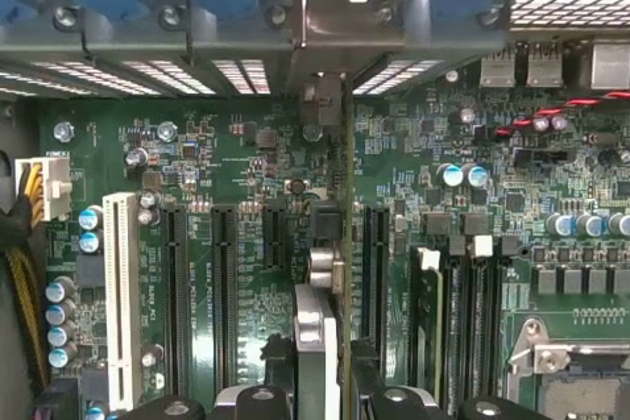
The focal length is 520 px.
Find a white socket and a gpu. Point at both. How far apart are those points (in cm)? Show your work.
White socket: at (121, 298), depth ≈ 20.3 cm
Gpu: at (319, 369), depth ≈ 13.5 cm
Gap in the image plane ≈ 7.4 cm
Depth gap = 20.3 - 13.5 = 6.8 cm
Distance = √(gap in the image plane² + depth gap²) = √(7.4² + 6.8²) = 10.0 cm
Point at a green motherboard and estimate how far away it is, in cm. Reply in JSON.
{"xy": [226, 178], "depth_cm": 21.2}
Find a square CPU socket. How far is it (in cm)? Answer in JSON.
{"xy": [595, 387], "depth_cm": 21.7}
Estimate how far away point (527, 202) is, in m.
0.213
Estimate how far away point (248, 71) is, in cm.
13.5
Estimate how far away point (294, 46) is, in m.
0.103
